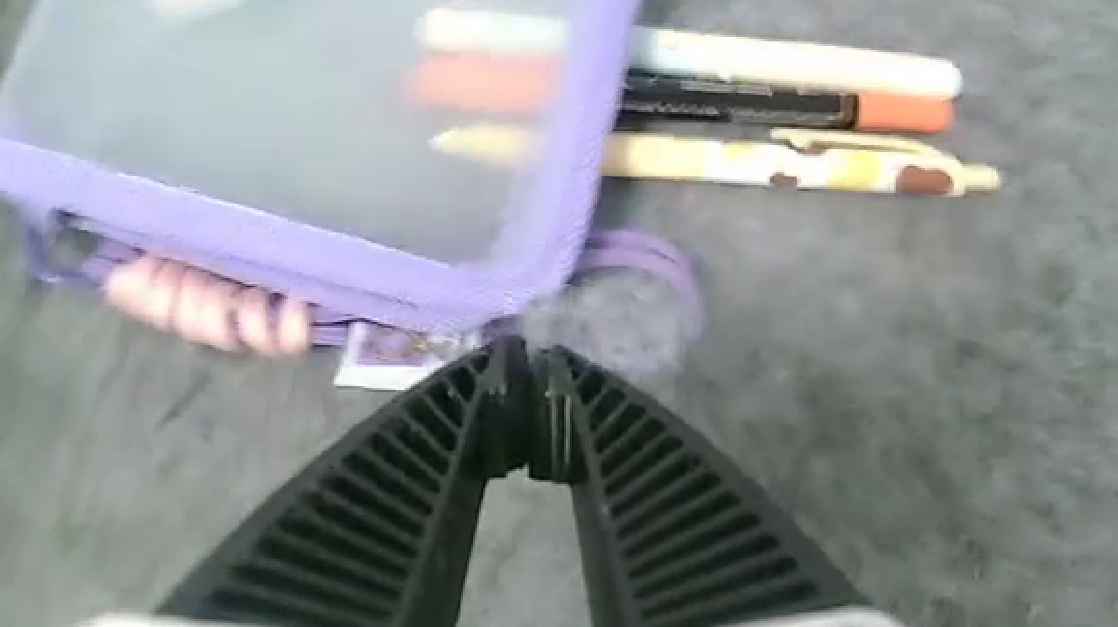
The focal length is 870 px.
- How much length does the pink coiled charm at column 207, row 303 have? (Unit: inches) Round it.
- Approximately 2 in
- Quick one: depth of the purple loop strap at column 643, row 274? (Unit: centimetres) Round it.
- Approximately 22 cm
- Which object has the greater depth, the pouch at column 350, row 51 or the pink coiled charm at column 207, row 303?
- The pouch
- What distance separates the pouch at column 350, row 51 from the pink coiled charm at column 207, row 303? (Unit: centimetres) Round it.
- Approximately 8 cm
